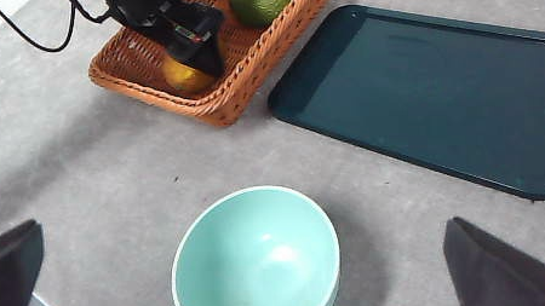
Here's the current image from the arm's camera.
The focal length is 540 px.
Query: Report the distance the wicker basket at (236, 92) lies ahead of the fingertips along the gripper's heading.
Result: About 0.381 m, forward only.
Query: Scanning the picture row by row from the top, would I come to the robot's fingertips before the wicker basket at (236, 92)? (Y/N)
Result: N.
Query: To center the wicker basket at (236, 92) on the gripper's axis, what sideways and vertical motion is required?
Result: You'd move 0.007 m to the left and 0.104 m down.
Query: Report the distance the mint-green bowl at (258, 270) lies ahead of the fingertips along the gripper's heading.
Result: About 0.241 m, forward only.
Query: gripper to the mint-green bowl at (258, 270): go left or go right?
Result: The answer is right.
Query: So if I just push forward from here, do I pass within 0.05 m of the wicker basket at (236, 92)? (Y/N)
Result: N.
